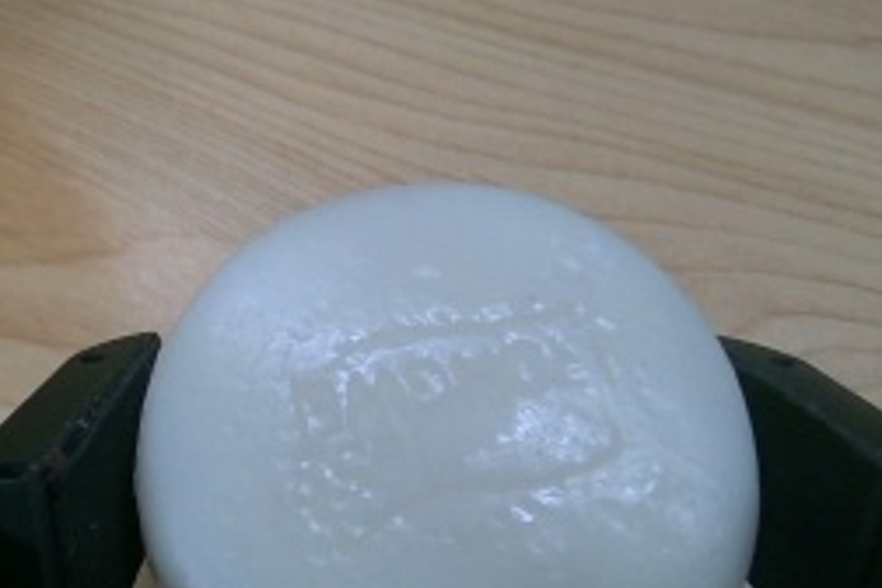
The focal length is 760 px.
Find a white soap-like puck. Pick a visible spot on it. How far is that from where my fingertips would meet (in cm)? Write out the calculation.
Where the fingertips would meet: at (423, 401), depth ~ 11.2 cm
White soap-like puck: at (449, 453), depth ~ 7.2 cm
Ahead = object depth - fingertip depth = 7.2 - 11.2 = -4.0 cm
Right of the fingertips ~ -0.1 cm
Down from the fingertips ~ 0.3 cm
Straight-line distance = sqrt(ahead**2 + right**2 + down**2) = sqrt((-4.0)**2 + (-0.1)**2 + 0.3**2) = 4.0 cm
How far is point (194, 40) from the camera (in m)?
0.149
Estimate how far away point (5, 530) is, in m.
0.066
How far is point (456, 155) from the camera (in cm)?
13.7
